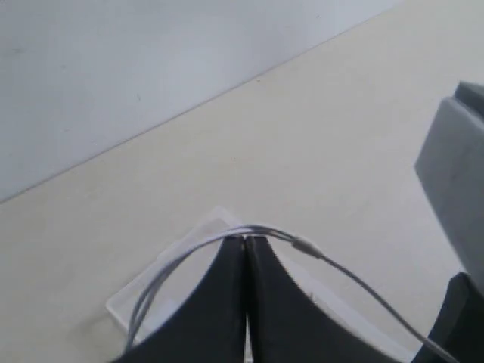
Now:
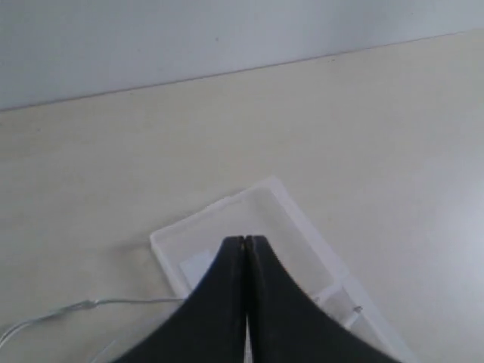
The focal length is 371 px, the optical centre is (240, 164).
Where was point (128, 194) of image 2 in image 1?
[80, 270]
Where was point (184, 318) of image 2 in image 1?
on the gripper
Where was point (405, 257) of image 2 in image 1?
[366, 240]
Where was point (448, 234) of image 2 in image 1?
[403, 203]
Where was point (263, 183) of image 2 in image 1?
[211, 215]
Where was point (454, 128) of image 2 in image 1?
[384, 103]
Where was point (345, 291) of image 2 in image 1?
[314, 293]
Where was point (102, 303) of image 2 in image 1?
out of view
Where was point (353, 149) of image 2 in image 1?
[292, 154]
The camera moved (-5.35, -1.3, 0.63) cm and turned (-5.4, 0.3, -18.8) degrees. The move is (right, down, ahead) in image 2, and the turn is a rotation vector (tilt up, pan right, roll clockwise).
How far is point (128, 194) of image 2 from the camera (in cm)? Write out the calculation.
Match in image 1: (80, 270)
Lens distortion: small
With the camera's turn undone = (80, 270) rotated by (5.4, -0.3, 18.8) degrees = (60, 178)
Parallax in x = 60 - 128 = -68 px
Pixels from centre = 60 - 240 = -180 px
Depth = (focal length * move right - pixels from centre * move ahead) / parallax = (371 * (-5.35) - (-180) * 0.63) / (-68) = (-1984.85 - (-113.4)) / (-68) = -1871.45 / (-68) = 27.5 cm
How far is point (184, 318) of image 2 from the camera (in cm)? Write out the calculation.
Match in image 1: it moves with the camera, so can't triangulate
Depth by eye ≈ 7.3 cm
